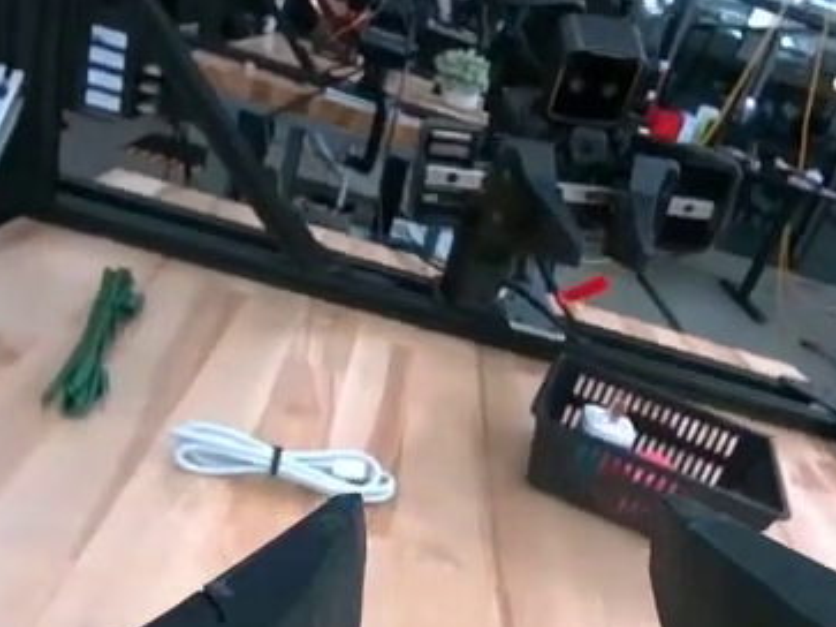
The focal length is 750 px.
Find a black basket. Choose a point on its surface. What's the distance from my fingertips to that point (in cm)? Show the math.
Where the fingertips would meet: pixel (525, 534), depth ≈ 10.9 cm
Black basket: pixel (602, 476), depth ≈ 43.8 cm
Forward = object depth - fingertip depth = 43.8 - 10.9 = 32.9 cm
Right of the fingertips ≈ 7.6 cm
Down from the fingertips ≈ 2.2 cm
Distance = √(forward² + right² + down²) = √(32.9² + 7.6² + 2.2²) = 33.8 cm
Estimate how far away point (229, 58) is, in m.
1.51
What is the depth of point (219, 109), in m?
0.55
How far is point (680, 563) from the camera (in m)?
0.10
